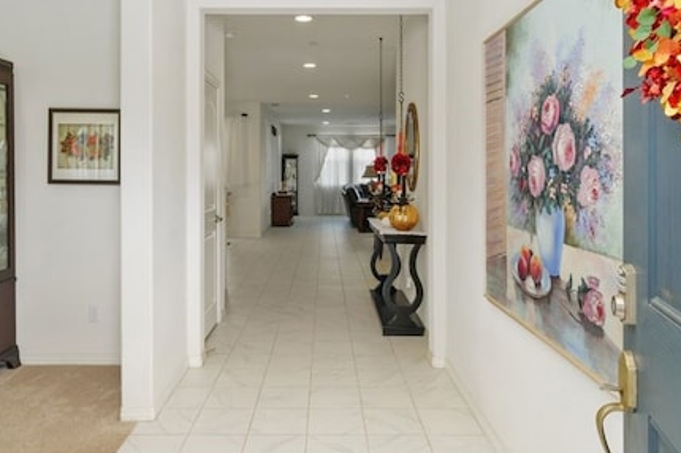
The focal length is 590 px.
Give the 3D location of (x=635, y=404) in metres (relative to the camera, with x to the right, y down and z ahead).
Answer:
(0.49, 0.29, 1.03)

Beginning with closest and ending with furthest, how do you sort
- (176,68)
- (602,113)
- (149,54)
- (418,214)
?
1. (602,113)
2. (149,54)
3. (176,68)
4. (418,214)

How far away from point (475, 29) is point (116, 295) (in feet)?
8.98

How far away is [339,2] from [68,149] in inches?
79.0

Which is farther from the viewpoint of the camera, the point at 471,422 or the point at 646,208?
the point at 471,422

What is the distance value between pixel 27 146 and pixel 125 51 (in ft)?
4.46

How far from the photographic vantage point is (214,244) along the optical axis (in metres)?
4.73

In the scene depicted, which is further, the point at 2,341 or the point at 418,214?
the point at 418,214

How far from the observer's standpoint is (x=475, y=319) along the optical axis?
3.11 m

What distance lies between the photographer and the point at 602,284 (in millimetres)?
1688

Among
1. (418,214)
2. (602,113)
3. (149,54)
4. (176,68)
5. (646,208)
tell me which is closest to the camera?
(646,208)

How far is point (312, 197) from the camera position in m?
17.3

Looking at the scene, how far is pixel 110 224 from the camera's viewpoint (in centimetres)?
382

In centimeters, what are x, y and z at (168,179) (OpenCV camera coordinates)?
(-98, -27, 331)

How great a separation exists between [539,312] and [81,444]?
215 centimetres

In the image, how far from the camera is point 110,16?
3.72 metres

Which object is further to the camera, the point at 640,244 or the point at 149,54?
the point at 149,54

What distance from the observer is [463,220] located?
131 inches

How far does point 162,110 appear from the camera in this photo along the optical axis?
315cm

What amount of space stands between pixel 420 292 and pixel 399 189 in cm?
136

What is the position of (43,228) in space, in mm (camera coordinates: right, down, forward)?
(-1960, 15, 3801)

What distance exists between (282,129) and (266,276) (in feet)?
32.9

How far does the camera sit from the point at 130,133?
290 cm
